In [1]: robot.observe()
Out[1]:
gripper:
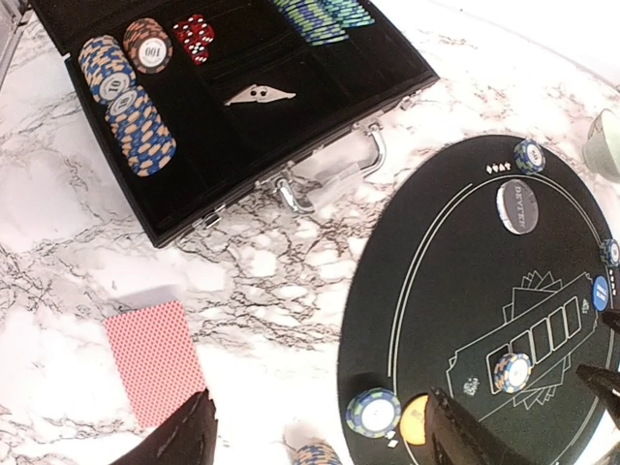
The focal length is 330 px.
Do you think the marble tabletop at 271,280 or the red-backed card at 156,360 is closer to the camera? red-backed card
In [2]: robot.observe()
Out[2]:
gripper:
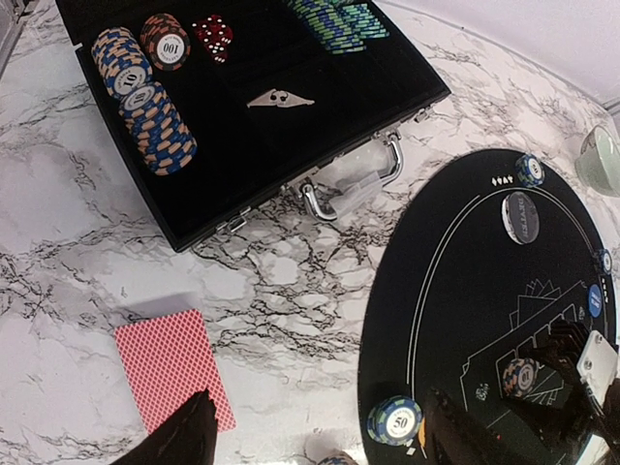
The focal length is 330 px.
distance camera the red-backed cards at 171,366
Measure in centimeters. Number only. 19.2
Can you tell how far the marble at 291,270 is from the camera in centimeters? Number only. 24.7
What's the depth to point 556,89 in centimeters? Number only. 44.7
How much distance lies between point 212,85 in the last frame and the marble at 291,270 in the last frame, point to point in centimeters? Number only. 16.2
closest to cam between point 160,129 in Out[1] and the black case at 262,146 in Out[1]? point 160,129 in Out[1]
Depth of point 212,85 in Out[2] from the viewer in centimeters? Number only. 23.7
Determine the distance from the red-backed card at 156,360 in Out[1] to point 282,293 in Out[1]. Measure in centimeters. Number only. 11.0
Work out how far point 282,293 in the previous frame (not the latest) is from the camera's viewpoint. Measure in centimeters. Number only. 25.1
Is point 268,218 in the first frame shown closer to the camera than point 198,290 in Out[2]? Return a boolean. false
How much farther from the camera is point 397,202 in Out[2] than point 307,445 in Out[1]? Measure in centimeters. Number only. 5.0
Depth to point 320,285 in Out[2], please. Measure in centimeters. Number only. 25.1
